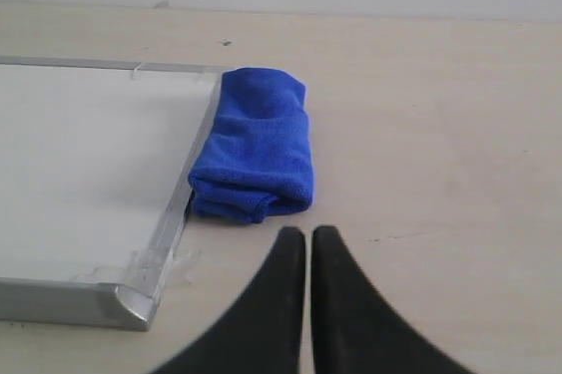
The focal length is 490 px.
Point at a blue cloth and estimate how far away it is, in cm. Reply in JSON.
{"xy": [251, 175], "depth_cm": 35.4}
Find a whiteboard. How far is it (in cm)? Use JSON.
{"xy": [100, 145], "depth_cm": 42.2}
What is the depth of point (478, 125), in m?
0.464
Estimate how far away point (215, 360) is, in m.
0.065
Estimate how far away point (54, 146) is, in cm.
41.9
